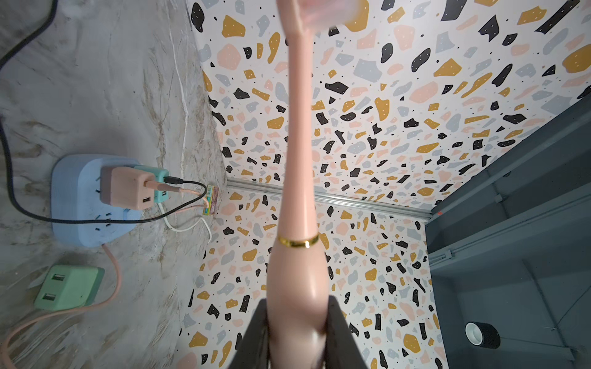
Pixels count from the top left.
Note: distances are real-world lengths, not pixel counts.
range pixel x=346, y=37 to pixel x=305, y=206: 511 millimetres
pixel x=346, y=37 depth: 450 millimetres
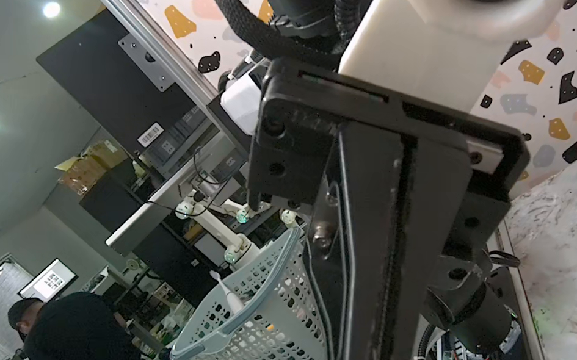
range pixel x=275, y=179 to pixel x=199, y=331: 738 millimetres
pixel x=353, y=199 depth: 117 millimetres
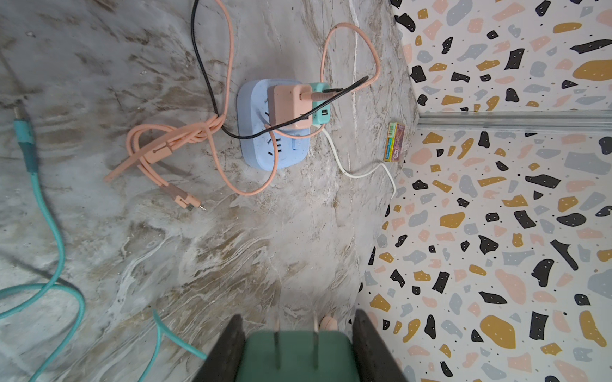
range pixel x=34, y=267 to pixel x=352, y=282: 573 millimetres
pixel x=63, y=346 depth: 185 millimetres
